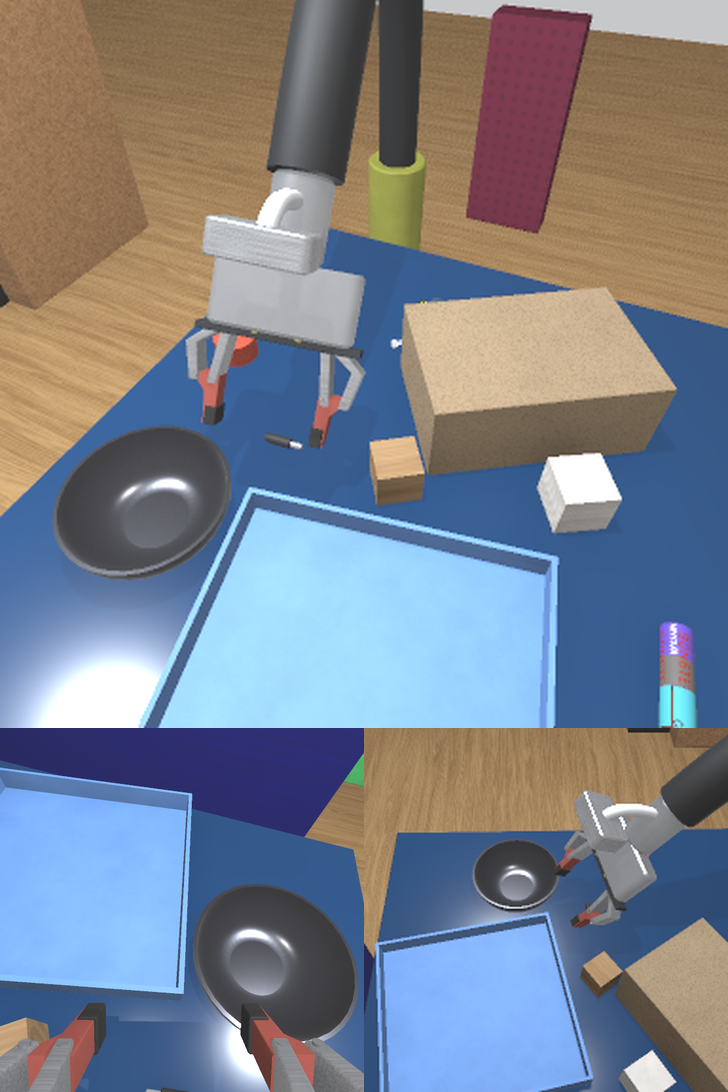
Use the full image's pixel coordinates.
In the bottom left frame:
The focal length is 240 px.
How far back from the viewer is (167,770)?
0.497 meters

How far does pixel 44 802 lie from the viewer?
1.023 ft

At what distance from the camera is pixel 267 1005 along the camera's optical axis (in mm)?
212

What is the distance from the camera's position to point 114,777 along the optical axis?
537 millimetres

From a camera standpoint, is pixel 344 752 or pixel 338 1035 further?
pixel 344 752

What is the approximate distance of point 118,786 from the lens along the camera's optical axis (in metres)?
0.309

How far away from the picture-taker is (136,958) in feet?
0.727

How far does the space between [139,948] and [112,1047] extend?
8.1 cm

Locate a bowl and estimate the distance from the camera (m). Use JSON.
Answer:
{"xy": [275, 960], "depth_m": 0.235}

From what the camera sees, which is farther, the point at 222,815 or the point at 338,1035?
the point at 222,815

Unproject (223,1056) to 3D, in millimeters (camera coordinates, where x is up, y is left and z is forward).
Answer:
(-115, -32, 192)

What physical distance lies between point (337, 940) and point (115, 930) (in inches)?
7.90

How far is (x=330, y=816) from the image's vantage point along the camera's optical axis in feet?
5.505

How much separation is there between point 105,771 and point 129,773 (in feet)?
0.184

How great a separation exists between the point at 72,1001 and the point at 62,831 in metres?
0.197

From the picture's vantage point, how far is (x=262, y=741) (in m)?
0.417

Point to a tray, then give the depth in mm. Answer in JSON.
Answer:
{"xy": [93, 886], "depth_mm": 256}

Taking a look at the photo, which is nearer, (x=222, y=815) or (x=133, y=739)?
(x=133, y=739)

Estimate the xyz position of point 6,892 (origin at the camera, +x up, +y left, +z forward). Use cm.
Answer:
(1.8, 17.3, 24.1)
